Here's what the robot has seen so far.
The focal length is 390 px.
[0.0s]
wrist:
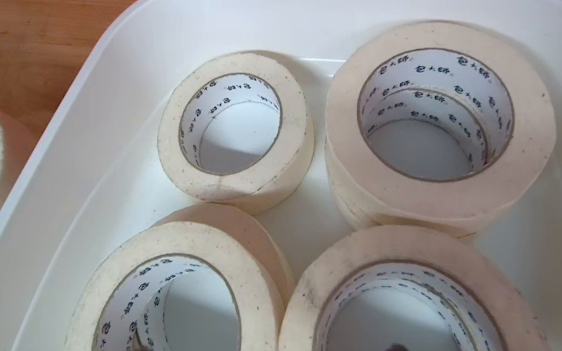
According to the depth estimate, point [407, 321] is 25.0 centimetres from the camera.
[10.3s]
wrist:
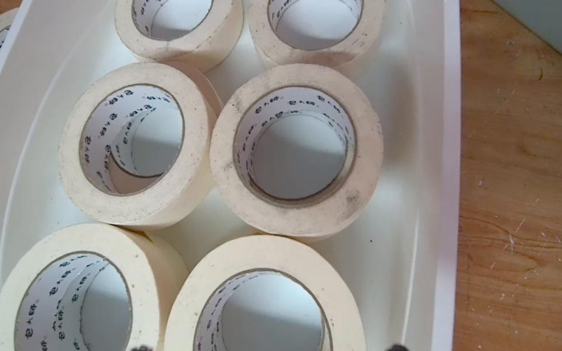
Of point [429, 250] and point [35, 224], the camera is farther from point [35, 224].
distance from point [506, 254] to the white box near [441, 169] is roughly 11.7 centimetres
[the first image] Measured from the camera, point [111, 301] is 21.7 centimetres away.
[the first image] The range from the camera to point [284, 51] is 32.2 centimetres.
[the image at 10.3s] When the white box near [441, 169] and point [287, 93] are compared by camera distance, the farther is point [287, 93].
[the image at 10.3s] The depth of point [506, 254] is 29.4 centimetres.
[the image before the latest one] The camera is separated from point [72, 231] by 28.1 centimetres.
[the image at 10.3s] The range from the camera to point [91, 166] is 28.9 centimetres.
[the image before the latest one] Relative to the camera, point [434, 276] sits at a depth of 19.9 centimetres.
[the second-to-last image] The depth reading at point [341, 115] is 23.1 centimetres.
